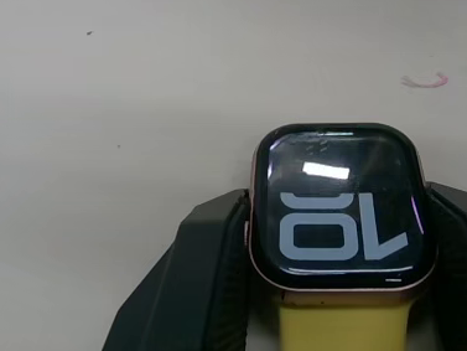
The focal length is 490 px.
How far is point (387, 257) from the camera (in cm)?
8.4
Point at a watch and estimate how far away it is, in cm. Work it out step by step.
Position in the image: (342, 242)
Endpoints: (271, 288), (423, 288)
Size in pixels = 423 - 271 = 152 px
Actual size ≈ 2.6 cm
Distance from the camera = focal length × actual size / size in pixels = 490 × 2.6 / 152 = 8.4 cm
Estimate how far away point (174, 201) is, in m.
0.107
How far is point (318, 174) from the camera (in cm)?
9.6
